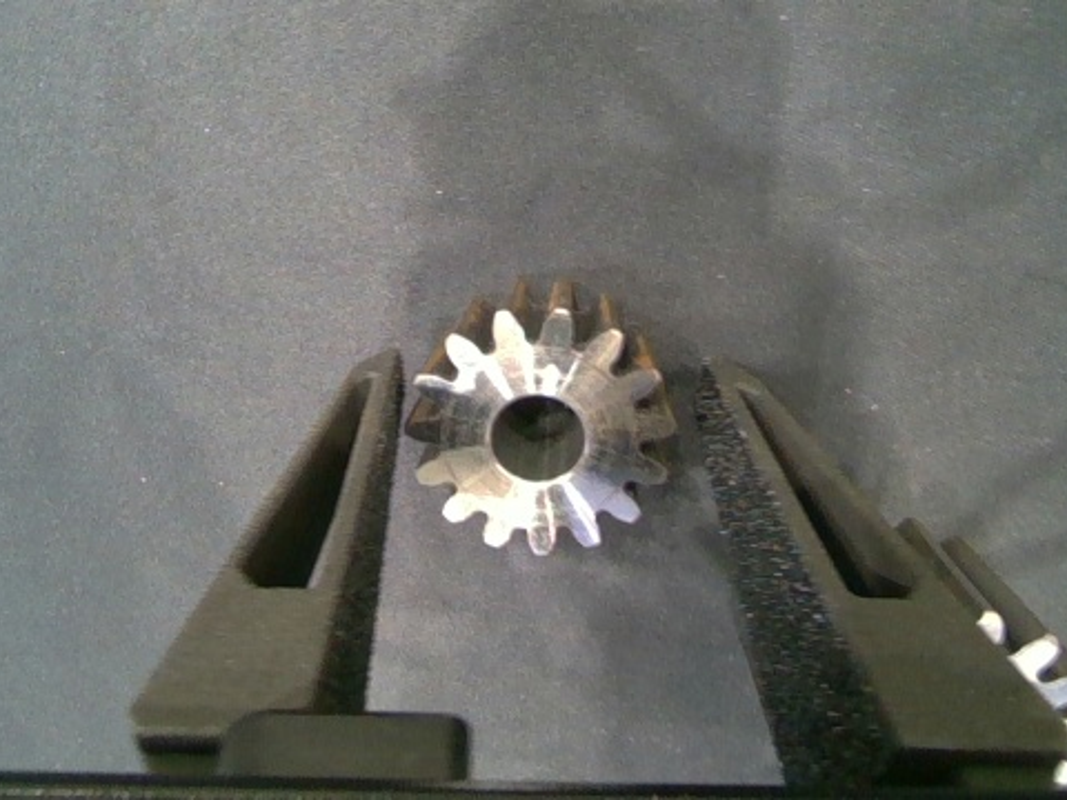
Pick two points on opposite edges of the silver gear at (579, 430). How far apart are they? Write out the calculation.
Physical span ≈ 3.6 cm
Endpoints: (442, 434), (666, 429)
Span in pixels = √((666 − 442)² + (434 − 429)²) = 224 px
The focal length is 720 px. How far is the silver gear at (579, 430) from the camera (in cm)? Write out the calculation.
Depth = focal length × physical span / span in pixels = 720 × 3.6 / 224 = 11.6 cm
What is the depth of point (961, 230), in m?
0.123
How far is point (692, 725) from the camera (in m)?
0.163
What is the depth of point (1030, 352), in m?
0.128
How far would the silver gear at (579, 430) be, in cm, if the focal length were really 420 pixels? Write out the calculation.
Depth = focal length × physical span / span in pixels = 420 × 3.6 / 224 = 6.8 cm
